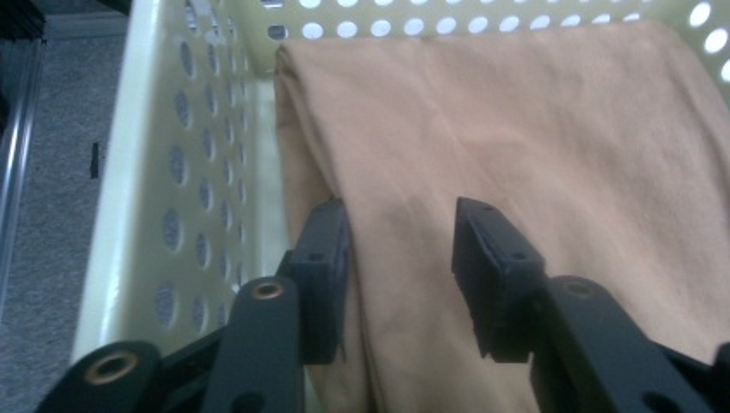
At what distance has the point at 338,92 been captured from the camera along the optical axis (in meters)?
0.131

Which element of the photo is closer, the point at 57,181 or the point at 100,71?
the point at 57,181

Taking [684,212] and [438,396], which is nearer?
[438,396]

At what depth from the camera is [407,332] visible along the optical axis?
91 mm

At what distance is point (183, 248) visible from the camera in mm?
81

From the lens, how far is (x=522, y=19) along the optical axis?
16.7cm

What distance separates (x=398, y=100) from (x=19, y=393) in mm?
907

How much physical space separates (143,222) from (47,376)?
875mm

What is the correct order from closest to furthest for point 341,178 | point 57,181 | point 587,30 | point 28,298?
1. point 341,178
2. point 587,30
3. point 28,298
4. point 57,181

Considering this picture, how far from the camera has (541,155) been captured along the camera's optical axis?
14.1 cm

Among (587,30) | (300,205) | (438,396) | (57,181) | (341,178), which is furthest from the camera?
(57,181)

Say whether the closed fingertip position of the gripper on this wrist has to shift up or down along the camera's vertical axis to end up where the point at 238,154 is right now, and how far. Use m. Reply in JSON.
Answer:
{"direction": "up", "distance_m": 0.025}

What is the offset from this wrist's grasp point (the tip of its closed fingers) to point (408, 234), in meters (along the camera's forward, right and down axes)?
(-0.010, 0.002, 0.001)

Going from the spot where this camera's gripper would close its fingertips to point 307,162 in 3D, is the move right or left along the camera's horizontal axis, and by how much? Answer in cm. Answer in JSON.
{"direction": "left", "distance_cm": 3.1}

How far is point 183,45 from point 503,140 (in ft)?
0.370

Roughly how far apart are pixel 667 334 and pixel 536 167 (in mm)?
63

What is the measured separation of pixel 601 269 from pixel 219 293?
4.40 inches

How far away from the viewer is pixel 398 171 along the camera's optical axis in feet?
0.376

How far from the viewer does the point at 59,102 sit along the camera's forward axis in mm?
871

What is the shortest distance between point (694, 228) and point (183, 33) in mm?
161

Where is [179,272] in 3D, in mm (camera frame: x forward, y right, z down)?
(78, -39, 14)

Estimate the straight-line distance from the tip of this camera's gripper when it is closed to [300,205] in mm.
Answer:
38

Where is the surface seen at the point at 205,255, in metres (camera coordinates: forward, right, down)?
(0.094, -0.040, 0.013)

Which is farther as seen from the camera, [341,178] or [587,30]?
[587,30]

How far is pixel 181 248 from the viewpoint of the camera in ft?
0.264

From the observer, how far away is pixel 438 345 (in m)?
0.091

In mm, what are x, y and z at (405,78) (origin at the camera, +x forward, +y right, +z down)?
(150, 17, -51)
